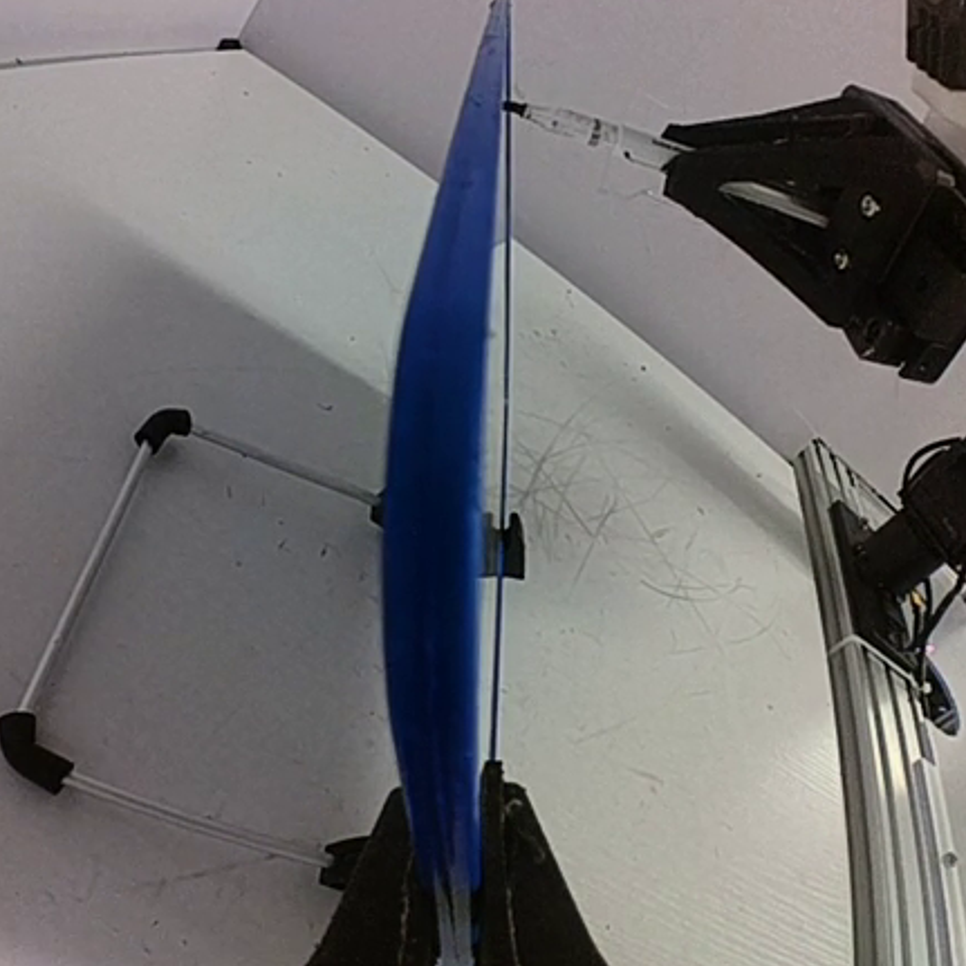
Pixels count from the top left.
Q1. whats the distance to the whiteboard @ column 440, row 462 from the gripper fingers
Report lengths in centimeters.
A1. Estimated at 6.4 cm.

